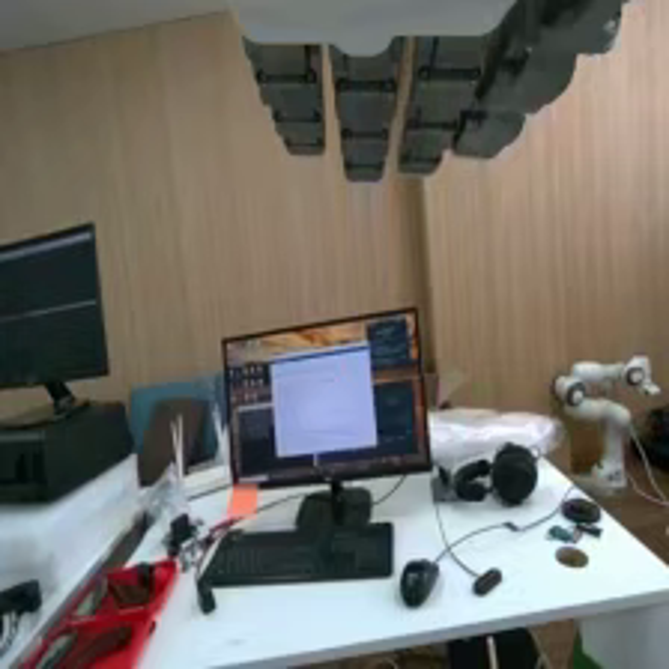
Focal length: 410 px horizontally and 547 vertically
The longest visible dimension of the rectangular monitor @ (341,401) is 21 inches.
